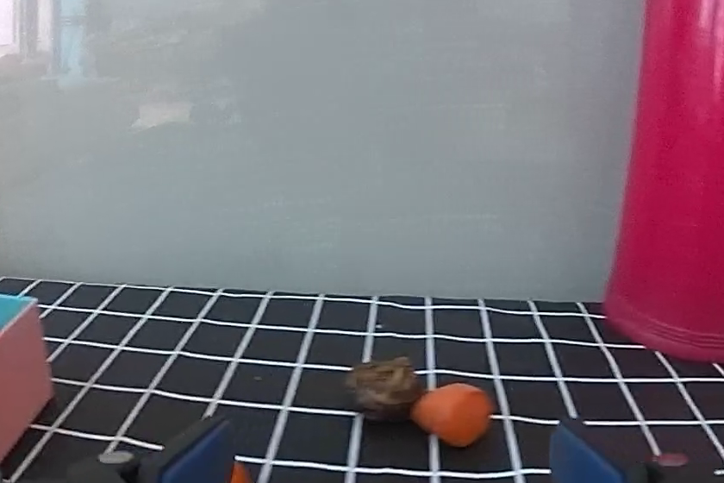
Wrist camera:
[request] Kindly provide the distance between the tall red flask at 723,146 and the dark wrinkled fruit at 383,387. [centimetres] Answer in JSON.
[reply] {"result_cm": 26}
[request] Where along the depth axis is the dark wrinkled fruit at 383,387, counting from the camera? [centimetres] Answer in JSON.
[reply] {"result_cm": 32}
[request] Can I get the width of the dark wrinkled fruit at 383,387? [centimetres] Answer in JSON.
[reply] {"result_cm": 4}
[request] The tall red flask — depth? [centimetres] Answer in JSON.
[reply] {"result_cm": 37}
